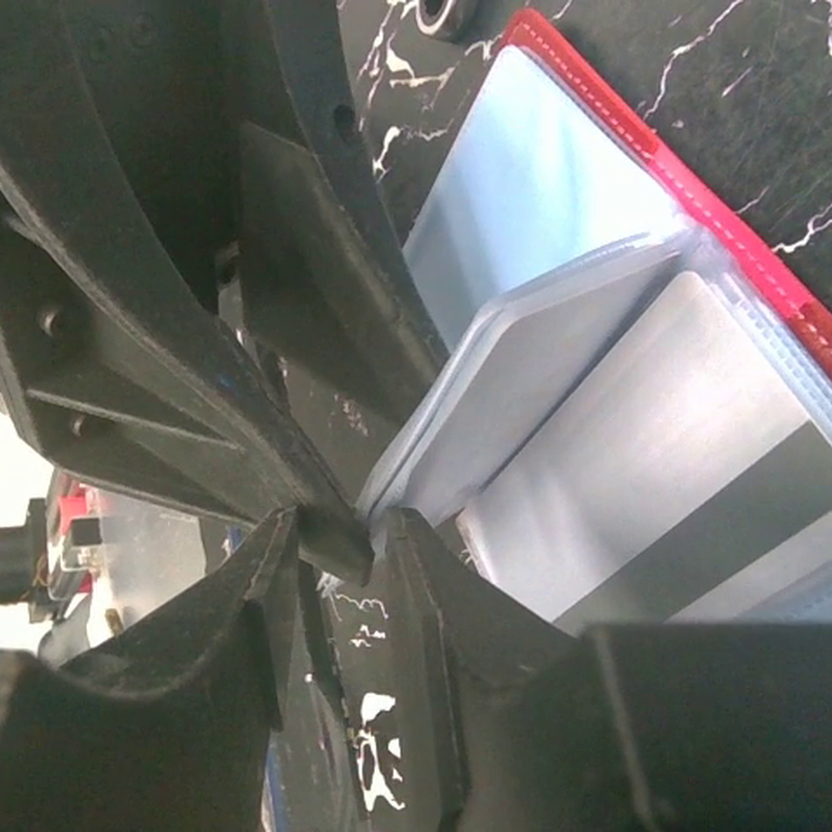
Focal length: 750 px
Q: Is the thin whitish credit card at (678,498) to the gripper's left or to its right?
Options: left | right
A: right
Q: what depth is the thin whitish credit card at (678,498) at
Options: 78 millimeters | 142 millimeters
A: 142 millimeters
